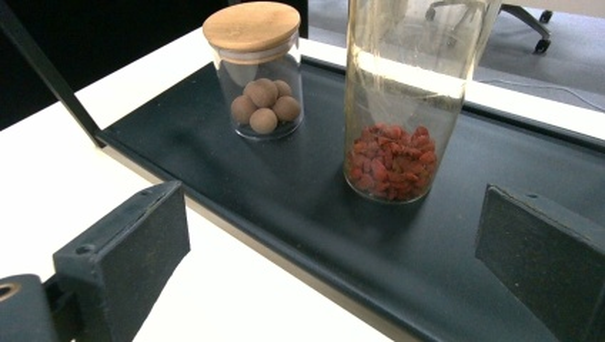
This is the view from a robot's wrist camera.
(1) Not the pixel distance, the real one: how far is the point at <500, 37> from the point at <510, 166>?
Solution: 1867 millimetres.
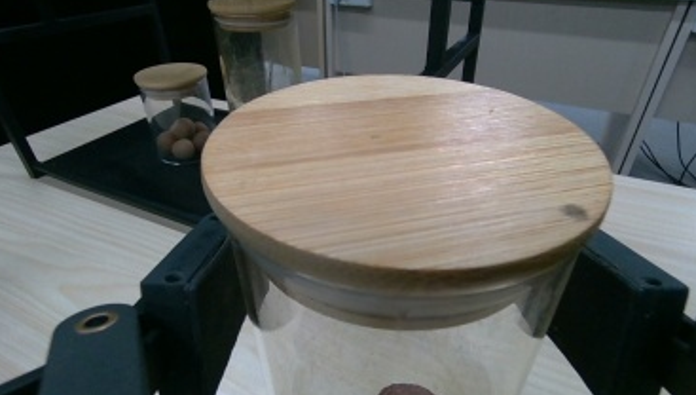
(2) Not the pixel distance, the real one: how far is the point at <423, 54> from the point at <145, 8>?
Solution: 1278 millimetres.
